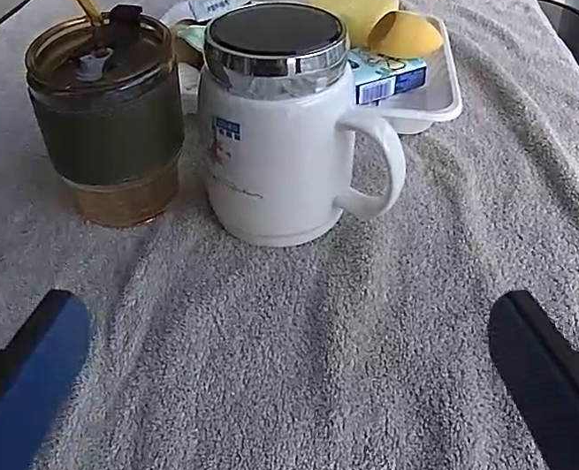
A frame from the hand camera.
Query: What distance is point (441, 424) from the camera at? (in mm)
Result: About 233 mm.
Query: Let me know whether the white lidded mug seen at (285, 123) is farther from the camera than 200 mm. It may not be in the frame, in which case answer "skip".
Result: yes
